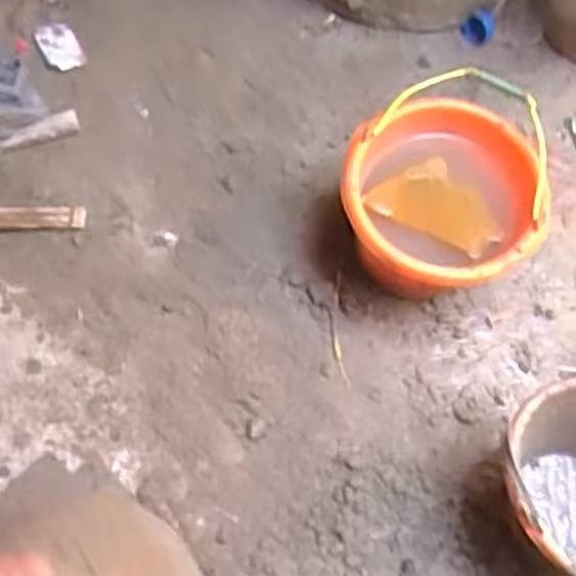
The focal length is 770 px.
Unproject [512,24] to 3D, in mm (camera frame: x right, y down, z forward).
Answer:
(411, -490, 1424)

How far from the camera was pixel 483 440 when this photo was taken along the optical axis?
42.79 inches

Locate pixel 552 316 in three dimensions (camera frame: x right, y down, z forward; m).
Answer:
(0.395, 0.040, 1.185)

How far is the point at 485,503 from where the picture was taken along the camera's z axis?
3.416 feet

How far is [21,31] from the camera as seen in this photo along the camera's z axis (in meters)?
1.42

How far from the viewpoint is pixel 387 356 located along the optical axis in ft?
3.71

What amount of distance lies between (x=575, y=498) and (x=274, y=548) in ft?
1.28

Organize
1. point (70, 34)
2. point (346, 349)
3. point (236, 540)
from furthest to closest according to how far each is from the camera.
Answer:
point (70, 34)
point (346, 349)
point (236, 540)

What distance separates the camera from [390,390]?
3.617 feet

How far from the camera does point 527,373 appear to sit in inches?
44.82

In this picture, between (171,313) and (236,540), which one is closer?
(236,540)

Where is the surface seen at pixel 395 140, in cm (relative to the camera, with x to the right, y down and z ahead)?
(15.1, -21.1, 109.8)

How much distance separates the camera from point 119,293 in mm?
1141

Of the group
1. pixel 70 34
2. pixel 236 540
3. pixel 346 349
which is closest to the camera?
pixel 236 540

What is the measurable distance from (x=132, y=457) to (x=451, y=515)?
420mm

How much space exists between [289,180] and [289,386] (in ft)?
1.20

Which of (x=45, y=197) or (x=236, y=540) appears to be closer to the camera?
(x=236, y=540)

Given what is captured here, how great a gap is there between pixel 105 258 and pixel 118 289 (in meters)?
0.06

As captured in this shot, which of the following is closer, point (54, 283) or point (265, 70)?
point (54, 283)

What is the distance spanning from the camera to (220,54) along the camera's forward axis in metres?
1.40

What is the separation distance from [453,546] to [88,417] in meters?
0.50

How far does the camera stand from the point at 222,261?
1179 millimetres

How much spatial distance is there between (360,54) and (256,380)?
0.68m
